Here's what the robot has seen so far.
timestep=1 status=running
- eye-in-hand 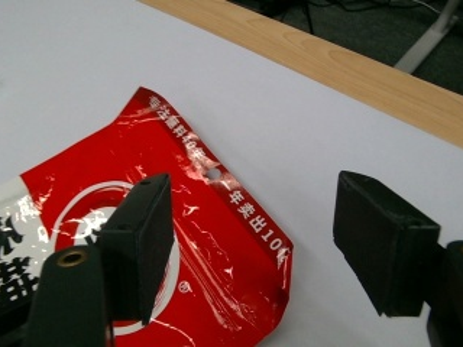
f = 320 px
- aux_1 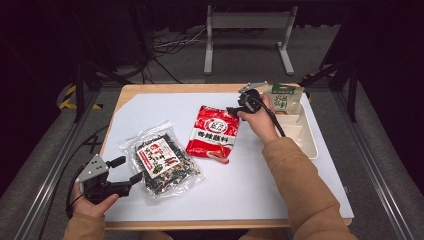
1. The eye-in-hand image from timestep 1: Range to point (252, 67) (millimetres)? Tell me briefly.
Somewhere near 248 millimetres.
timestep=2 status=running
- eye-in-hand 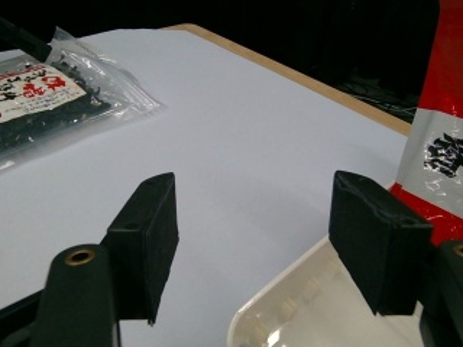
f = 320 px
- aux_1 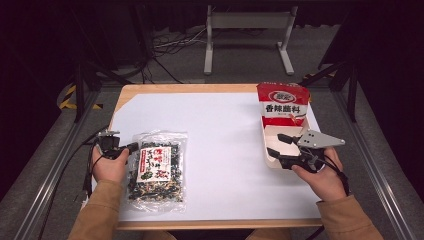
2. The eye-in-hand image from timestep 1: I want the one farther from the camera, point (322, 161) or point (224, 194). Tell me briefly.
It would be point (322, 161).
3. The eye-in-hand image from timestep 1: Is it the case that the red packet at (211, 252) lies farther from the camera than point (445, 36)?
No
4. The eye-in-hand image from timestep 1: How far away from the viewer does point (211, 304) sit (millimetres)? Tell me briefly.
Somewhere near 144 millimetres.
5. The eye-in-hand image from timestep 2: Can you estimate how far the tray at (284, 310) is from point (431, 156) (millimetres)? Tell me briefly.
~145 millimetres
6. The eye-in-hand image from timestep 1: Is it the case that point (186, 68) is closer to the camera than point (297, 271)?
No
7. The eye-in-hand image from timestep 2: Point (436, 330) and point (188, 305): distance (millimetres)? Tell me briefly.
Close to 176 millimetres.
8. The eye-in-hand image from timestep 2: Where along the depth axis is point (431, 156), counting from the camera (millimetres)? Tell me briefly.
Approximately 218 millimetres.
